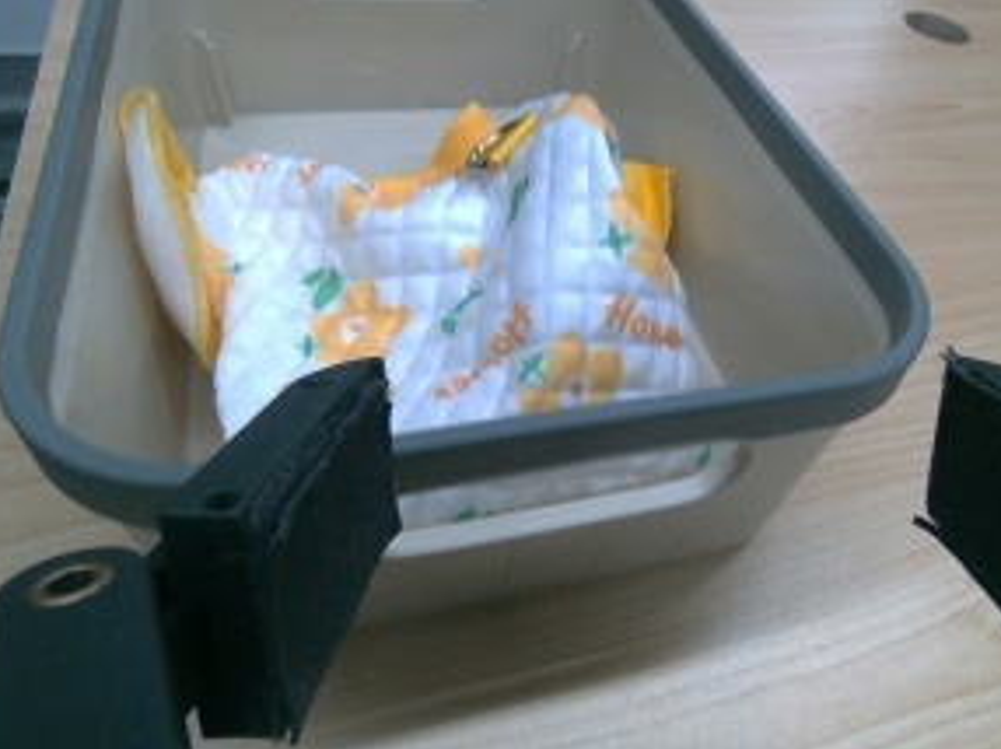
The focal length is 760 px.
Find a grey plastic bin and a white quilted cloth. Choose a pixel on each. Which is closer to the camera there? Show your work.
Grey plastic bin: at (204, 22), depth: about 30.0 cm
White quilted cloth: at (495, 278), depth: about 19.0 cm
Depths: 19.0 < 30.0
Answer: white quilted cloth
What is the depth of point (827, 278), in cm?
21.0
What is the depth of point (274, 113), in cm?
33.7
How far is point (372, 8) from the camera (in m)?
0.323
